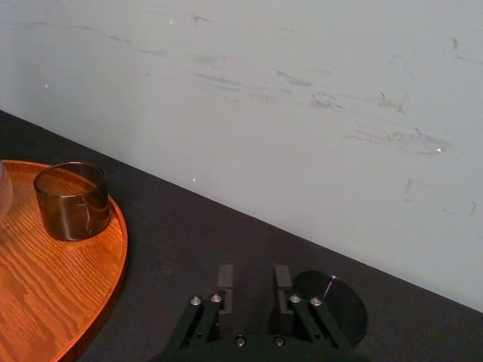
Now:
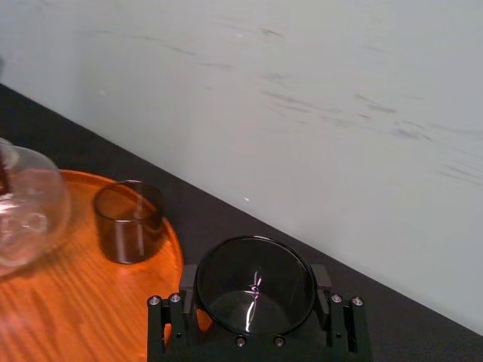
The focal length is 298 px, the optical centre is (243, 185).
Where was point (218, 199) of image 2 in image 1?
[167, 181]
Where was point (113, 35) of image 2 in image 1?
[50, 25]
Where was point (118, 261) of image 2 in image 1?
[65, 239]
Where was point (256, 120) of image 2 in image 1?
[195, 102]
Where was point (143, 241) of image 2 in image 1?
[89, 219]
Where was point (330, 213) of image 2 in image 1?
[269, 184]
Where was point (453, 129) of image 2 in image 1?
[358, 97]
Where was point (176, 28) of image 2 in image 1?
[112, 17]
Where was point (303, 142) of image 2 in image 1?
[237, 120]
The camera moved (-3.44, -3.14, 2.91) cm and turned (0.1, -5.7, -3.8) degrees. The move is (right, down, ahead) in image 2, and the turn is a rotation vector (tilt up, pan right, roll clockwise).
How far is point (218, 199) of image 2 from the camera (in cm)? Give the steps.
In image 1: (167, 181)
Lens distortion: small
With the camera's turn undone = (167, 181) rotated by (-0.1, 5.7, 3.8) degrees = (198, 178)
Shift in y = 178 - 199 = -21 px
Pixels from centre = 178 - 185 = -7 px
Depth = (focal length * move down - pixels from centre * move ahead) / shift = (298 * (-3.14) - (-7) * 2.91) / (-21) = (-935.72 - (-20.37)) / (-21) = -915.35 / (-21) = 43.6 cm
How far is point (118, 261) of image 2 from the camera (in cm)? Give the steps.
In image 1: (65, 239)
Lens distortion: small
With the camera's turn undone = (65, 239) rotated by (-0.1, 5.7, 3.8) degrees = (100, 226)
Shift in y = 226 - 261 = -35 px
Pixels from centre = 226 - 185 = 41 px
Depth = (focal length * move down - pixels from centre * move ahead) / shift = (298 * (-3.14) - 41 * 2.91) / (-35) = (-935.72 - 119.31) / (-35) = -1055.03 / (-35) = 30.1 cm
